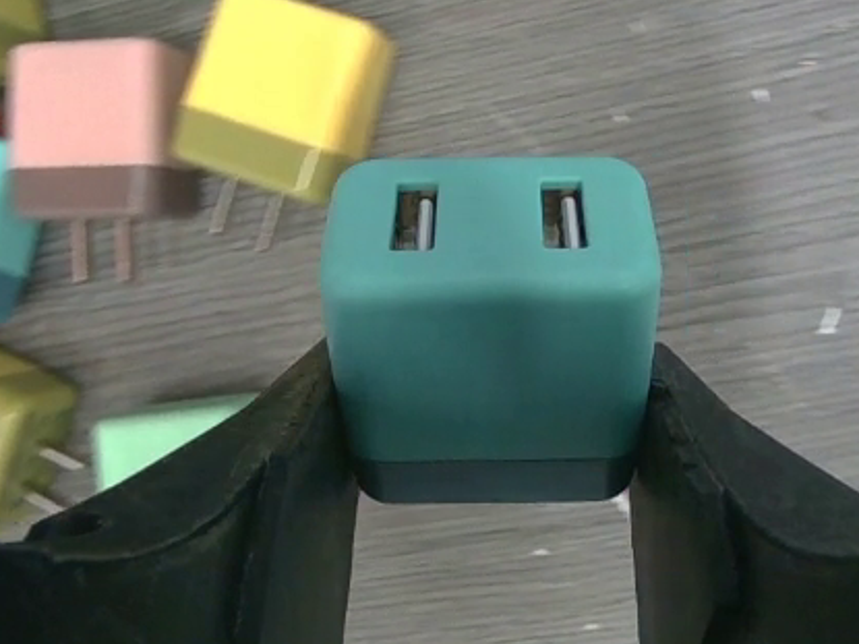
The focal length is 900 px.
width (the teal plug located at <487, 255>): 4.1 cm
